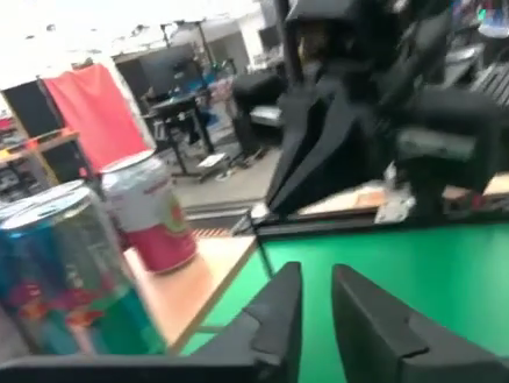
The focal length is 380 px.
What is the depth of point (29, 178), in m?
3.85
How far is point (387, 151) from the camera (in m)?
0.23
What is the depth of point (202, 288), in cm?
36.1
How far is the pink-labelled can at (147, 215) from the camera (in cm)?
39.0
